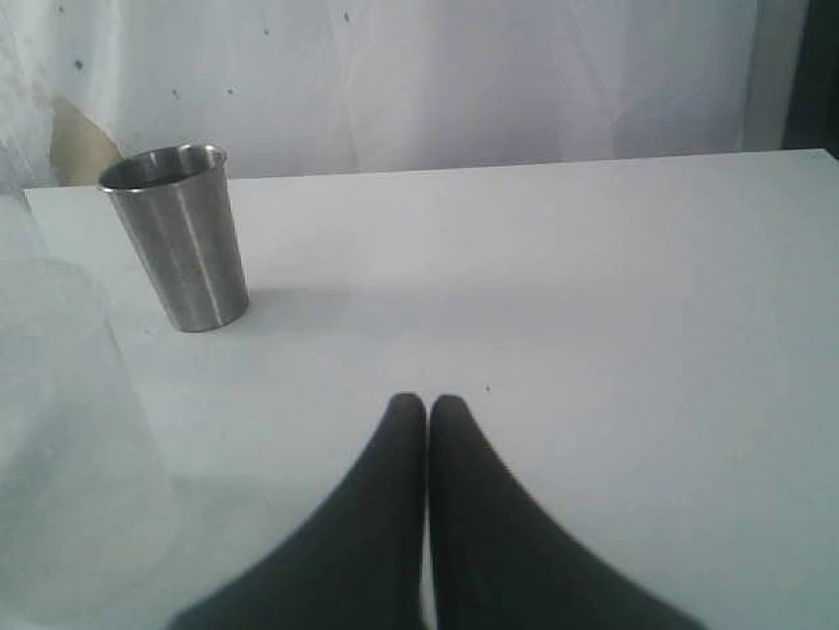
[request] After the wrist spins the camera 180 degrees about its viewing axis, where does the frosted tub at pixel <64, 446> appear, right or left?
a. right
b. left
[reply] a.
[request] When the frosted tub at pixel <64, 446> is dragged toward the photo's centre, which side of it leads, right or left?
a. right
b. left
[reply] a.
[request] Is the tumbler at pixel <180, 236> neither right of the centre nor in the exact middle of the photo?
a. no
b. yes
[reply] b.
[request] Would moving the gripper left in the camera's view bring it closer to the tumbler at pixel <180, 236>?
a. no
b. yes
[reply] b.
